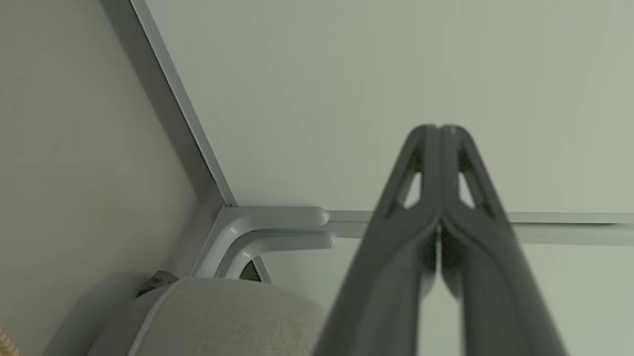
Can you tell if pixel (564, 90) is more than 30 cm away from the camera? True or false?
True
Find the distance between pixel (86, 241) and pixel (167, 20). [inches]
12.4 in
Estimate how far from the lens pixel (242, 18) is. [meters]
0.689 m
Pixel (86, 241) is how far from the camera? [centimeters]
75.9 cm
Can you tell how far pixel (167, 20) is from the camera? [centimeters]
71.7 cm
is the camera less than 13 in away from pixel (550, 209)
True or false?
False
